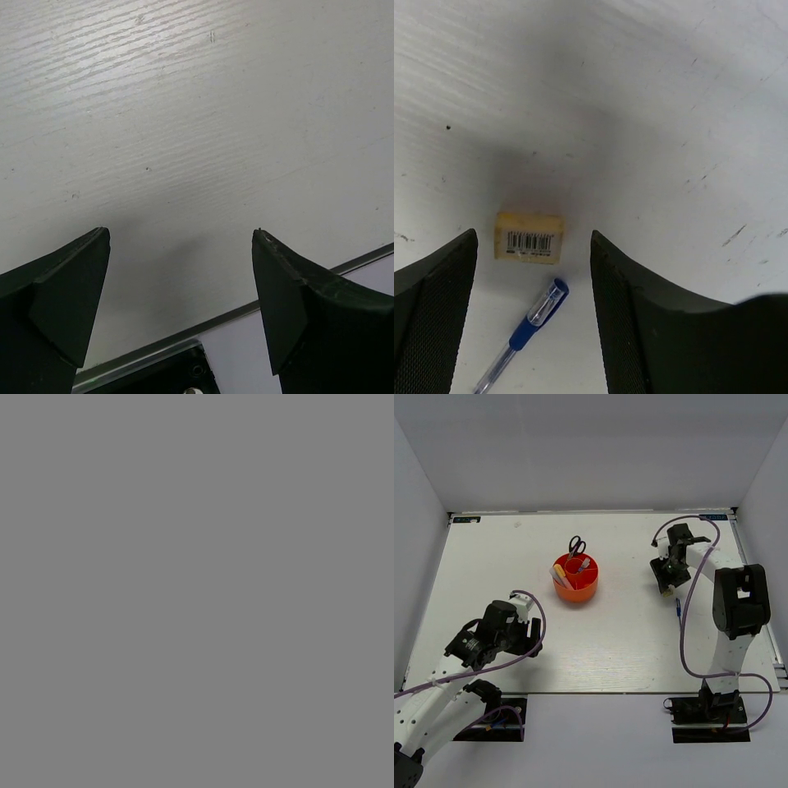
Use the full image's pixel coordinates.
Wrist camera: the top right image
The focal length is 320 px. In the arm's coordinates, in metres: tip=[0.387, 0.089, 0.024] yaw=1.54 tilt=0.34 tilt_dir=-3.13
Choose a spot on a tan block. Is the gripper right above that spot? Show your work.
Tan block: pixel (529, 236)
Spot straight below the gripper: (533, 234)
Error right in the image: about -0.002 m
Error up in the image: about -0.001 m
Image right, in the arm's axes = (cos(yaw), sin(yaw)) = (cos(1.54), sin(1.54)) = (0.031, 1.000)
Image up, in the arm's axes = (-sin(yaw), cos(yaw)) = (-1.000, 0.031)
Move = error right * image right + error up * image up = -0.002 * (0.031, 1.000) + (-0.001) * (-1.000, 0.031) = (0.001, -0.002) m
Target = tip + move = (0.387, 0.089) + (0.001, -0.002) = (0.388, 0.087) m
Length of the move = sqrt(0.001^2 + (-0.002)^2) = 0.002 m
Lined up (within 0.02 m)? 0.002 < 0.02, so yes
